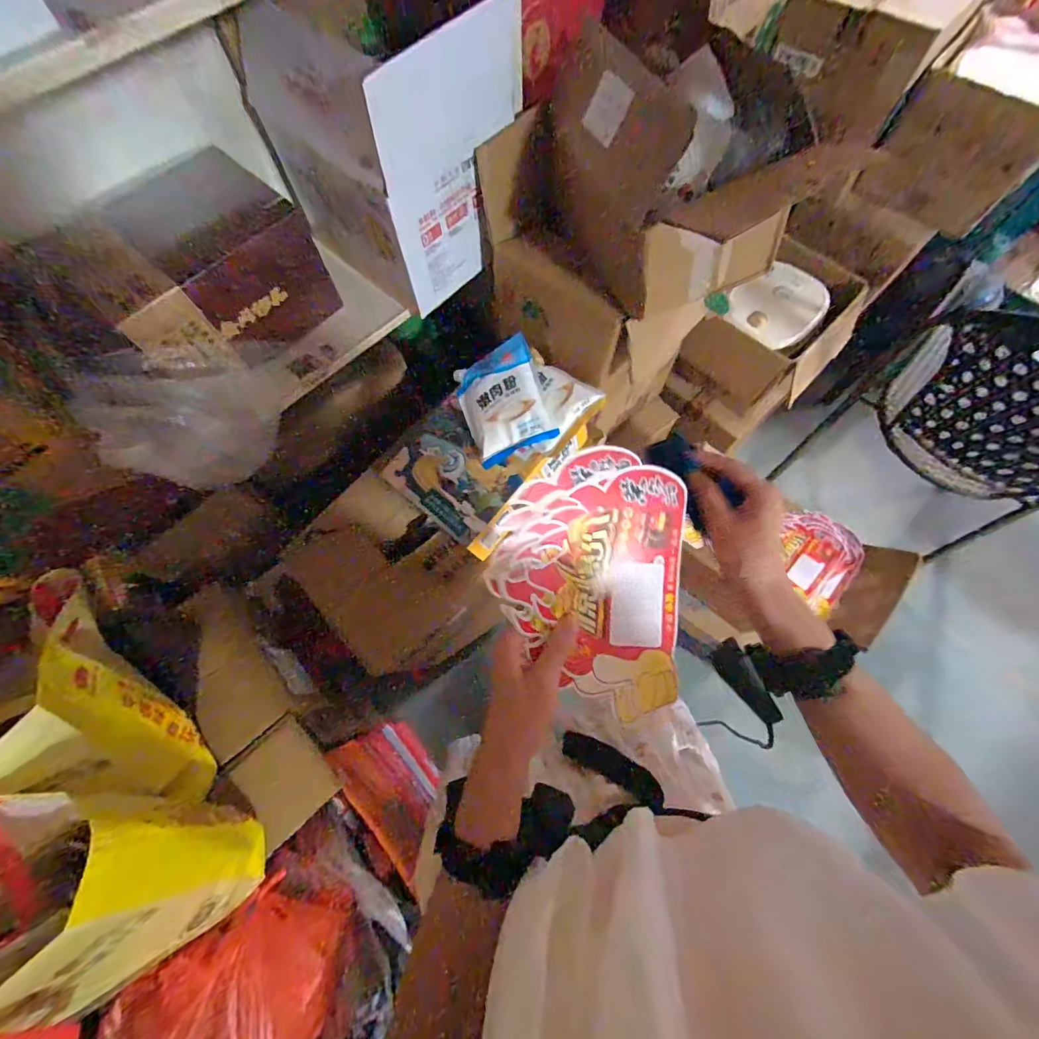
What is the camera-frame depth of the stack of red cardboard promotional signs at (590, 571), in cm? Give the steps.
Edge pixels: (619, 447), (621, 717)
True span across the view ~ 20.9 cm
Span in pixels = sqrt((621 - 619)**2 + (717 - 447)**2) = 270 px
Focal length ~ 440 px
Depth = focal length * true span / span in pixels = 440 * 20.9 / 270 = 34.1 cm
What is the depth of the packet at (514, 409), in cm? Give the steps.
Edge pixels: (507, 340), (546, 442)
True span across the view ~ 19.7 cm
Span in pixels = sqrt((546 - 507)**2 + (442 - 340)**2) = 109 px
Depth = focal length * true span / span in pixels = 440 * 19.7 / 109 = 79.5 cm
